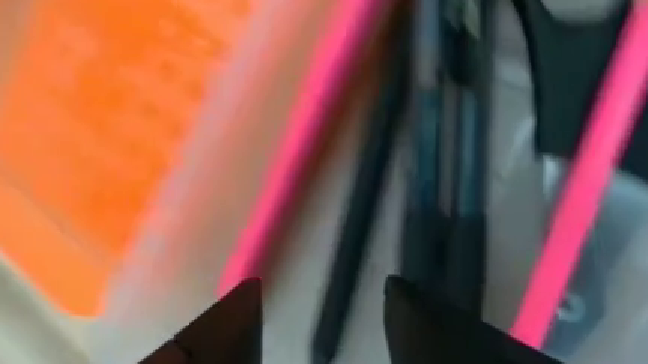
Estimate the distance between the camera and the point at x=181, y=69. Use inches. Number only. 7.0
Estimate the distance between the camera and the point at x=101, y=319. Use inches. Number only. 7.7
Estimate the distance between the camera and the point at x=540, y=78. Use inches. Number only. 4.8
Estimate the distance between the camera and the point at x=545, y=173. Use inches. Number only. 4.9
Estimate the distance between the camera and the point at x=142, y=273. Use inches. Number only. 7.3
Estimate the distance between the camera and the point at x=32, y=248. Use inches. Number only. 8.4
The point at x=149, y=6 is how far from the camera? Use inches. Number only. 7.3
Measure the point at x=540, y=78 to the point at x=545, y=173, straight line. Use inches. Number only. 0.9
